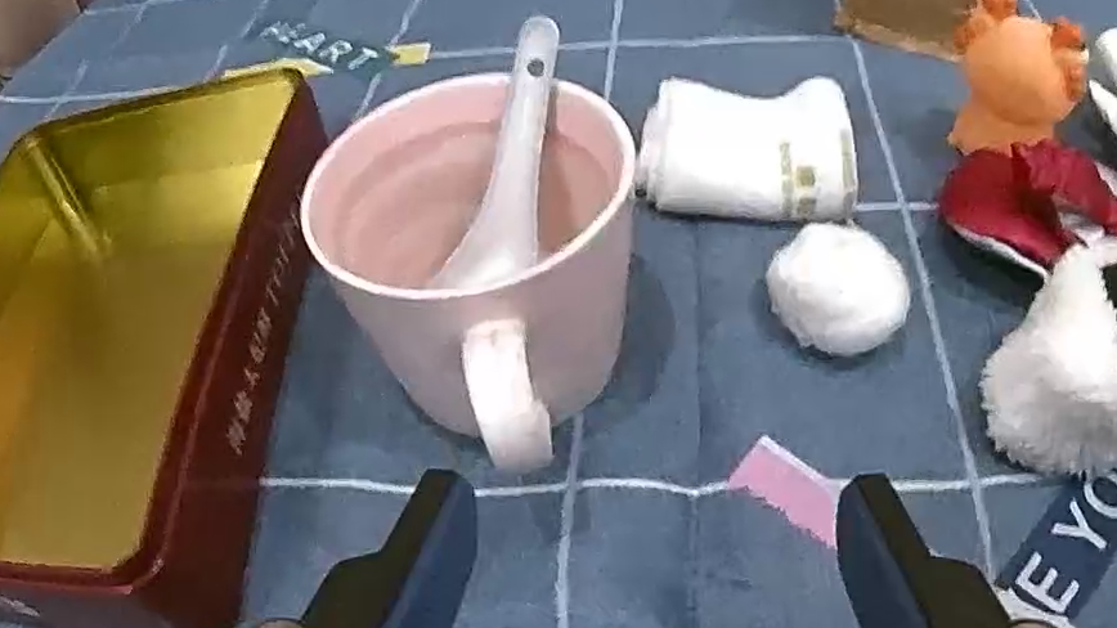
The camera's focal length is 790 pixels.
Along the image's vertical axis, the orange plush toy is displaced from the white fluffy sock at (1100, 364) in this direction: up.
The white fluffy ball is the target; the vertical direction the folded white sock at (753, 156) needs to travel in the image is down.
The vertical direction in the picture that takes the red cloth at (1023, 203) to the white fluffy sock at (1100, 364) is down.
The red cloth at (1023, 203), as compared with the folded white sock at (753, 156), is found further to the right in the image.
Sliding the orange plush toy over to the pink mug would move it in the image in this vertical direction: down.
